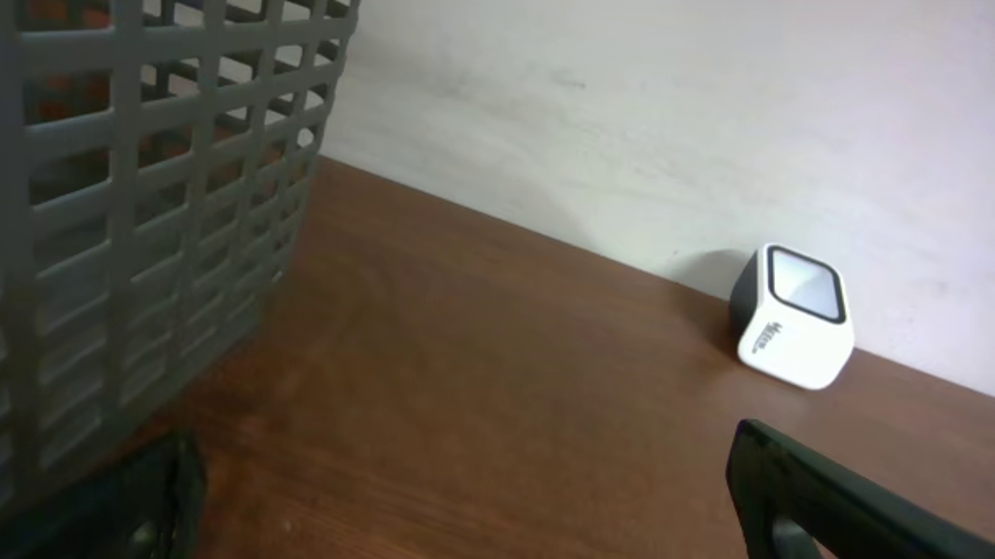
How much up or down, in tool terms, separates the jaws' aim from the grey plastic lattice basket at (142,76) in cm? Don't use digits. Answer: five centimetres up
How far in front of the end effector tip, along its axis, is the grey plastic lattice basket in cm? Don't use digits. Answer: ten centimetres
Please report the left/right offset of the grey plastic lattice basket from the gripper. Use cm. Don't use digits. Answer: ten centimetres to the left
